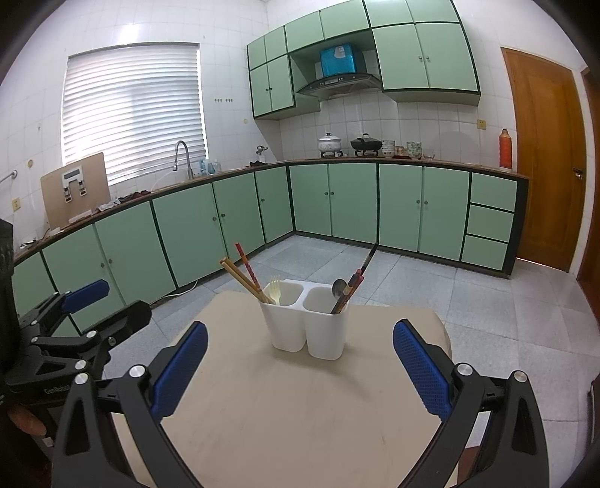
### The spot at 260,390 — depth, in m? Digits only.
0.335

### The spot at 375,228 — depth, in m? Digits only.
1.855

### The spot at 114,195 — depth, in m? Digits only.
1.387

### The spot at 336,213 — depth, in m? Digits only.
2.045

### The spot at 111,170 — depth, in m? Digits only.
1.314

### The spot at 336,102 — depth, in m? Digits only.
2.060

